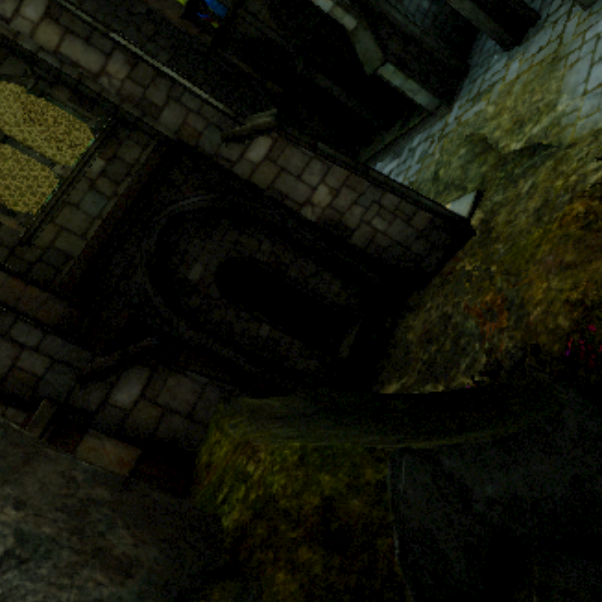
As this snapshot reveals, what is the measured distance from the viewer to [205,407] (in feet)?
26.7

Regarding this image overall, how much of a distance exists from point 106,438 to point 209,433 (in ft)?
4.41

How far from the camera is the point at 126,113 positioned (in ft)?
32.1

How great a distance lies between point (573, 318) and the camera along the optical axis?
711 cm

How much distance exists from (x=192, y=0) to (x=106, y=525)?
1869 centimetres

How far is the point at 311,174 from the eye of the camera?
10.3 m

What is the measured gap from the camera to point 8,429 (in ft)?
13.8

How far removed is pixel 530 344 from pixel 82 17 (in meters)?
8.19

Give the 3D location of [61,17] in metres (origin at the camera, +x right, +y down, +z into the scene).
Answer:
(-3.56, -4.35, 9.15)

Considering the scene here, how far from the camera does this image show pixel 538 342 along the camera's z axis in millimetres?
7525

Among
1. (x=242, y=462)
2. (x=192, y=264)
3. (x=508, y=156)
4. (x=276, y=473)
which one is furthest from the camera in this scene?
(x=508, y=156)

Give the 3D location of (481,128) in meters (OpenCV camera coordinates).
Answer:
(4.46, -4.29, 13.69)

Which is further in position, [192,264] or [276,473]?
[192,264]

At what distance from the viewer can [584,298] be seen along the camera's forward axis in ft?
23.3

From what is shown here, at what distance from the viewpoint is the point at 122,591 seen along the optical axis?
3.84 meters

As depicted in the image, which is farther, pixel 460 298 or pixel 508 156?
pixel 508 156

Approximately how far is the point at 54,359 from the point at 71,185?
127 inches

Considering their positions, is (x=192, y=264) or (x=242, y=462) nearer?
(x=242, y=462)

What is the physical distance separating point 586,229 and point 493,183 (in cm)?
372

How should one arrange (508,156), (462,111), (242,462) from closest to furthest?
(242,462) → (508,156) → (462,111)

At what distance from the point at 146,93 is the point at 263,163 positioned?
2.13 meters

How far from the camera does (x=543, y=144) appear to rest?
34.8 feet

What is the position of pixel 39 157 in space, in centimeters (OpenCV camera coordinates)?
(-393, -228, 962)
